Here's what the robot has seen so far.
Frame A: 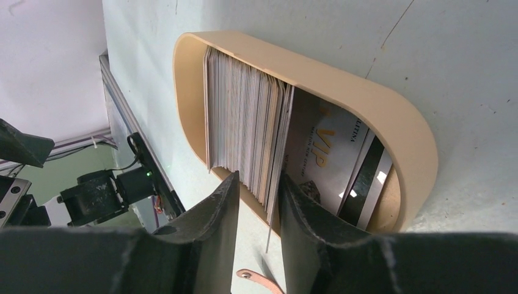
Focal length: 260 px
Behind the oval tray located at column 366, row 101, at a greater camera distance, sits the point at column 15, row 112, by 47.9 cm.
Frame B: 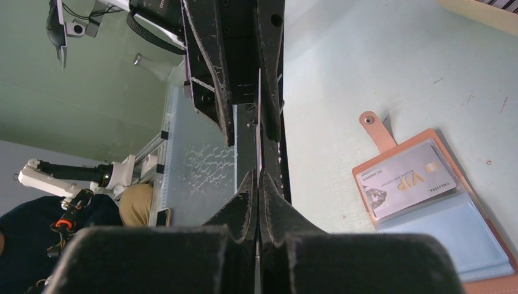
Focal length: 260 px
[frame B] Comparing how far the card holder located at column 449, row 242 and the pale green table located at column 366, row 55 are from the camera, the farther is the pale green table.
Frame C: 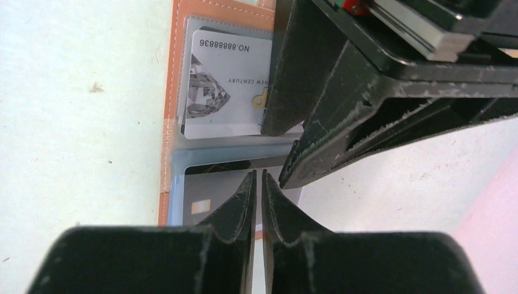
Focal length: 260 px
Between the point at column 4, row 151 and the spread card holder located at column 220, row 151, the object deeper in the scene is the spread card holder located at column 220, row 151.
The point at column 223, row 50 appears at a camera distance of 12.4 cm.
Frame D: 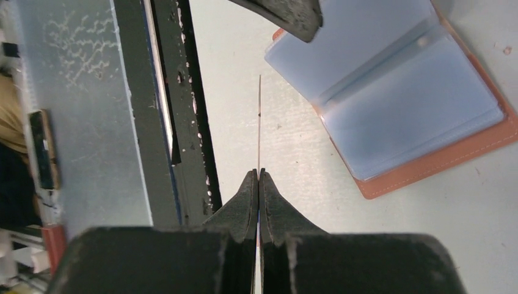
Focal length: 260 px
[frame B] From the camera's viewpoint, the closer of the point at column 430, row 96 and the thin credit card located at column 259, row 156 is the point at column 430, row 96.
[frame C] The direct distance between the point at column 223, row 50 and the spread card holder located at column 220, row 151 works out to 5.5 cm.
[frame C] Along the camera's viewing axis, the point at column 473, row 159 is 38.4 cm out.
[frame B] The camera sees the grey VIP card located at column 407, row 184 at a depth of 28.5 cm.
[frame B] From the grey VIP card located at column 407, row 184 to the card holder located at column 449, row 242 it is 6.7 cm.
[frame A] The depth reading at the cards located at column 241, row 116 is 16.2 cm.
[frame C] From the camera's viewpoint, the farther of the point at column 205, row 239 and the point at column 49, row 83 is the point at column 49, row 83.
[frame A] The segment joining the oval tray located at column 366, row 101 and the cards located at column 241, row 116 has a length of 7.8 cm.
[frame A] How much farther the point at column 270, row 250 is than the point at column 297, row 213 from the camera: 18.4 cm.
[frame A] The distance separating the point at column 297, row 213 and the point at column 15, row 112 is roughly 75.9 cm.
